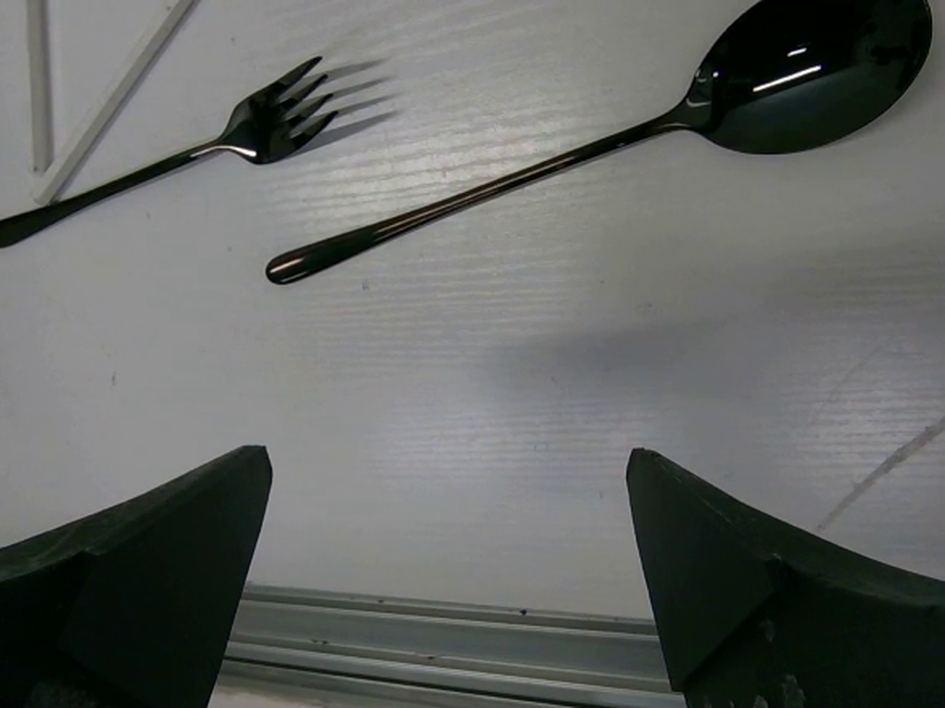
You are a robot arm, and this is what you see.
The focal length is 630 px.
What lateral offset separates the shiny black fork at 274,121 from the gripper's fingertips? 6.3cm to the left
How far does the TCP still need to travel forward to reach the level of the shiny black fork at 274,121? ~12.8cm
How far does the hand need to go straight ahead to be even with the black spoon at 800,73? ~7.1cm
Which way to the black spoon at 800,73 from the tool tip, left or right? right
